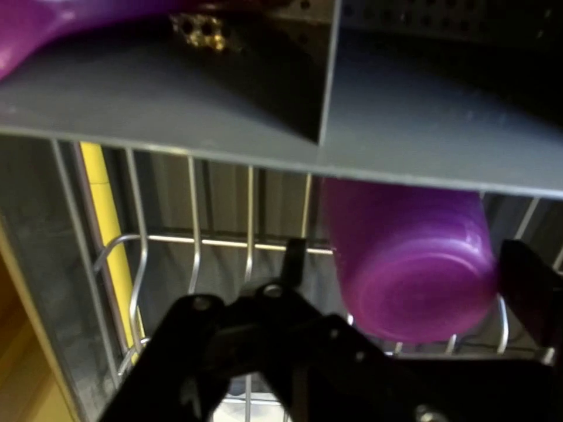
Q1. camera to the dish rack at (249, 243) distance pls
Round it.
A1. 10 inches

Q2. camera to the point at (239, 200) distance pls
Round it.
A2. 10 inches

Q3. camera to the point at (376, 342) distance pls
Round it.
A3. 12 inches

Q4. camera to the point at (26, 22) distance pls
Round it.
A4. 4 inches

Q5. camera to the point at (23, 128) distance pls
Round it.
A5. 4 inches

